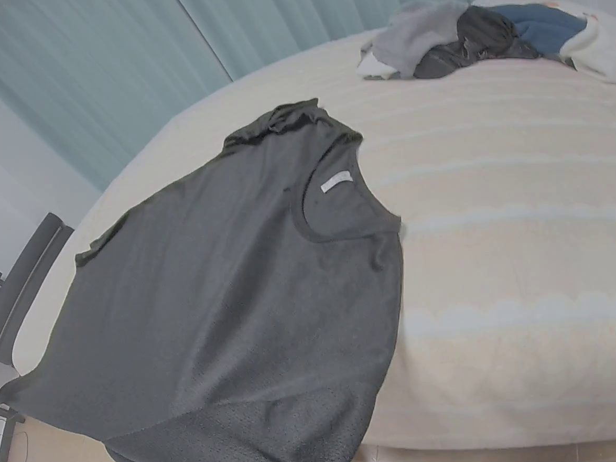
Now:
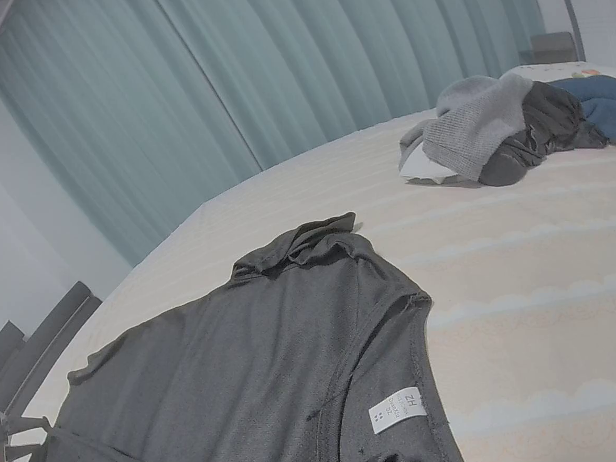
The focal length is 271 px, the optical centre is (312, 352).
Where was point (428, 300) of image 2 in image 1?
[360, 137]
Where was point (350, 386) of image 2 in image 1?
[310, 179]
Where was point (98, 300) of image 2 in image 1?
[70, 227]
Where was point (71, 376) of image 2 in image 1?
[78, 258]
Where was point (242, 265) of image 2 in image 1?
[231, 138]
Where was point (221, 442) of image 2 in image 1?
[227, 225]
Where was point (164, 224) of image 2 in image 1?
[133, 143]
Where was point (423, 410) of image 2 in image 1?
[350, 178]
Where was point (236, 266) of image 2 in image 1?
[227, 139]
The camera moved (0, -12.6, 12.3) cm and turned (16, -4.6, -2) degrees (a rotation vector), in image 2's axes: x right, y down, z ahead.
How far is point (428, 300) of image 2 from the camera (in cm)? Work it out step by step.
Same point in image 1: (360, 137)
Lens distortion: too large to triangulate
Estimated depth ≈ 18.9 cm
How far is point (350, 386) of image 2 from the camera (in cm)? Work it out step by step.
Same point in image 1: (310, 179)
Lens distortion: too large to triangulate
Estimated depth ≈ 17.4 cm
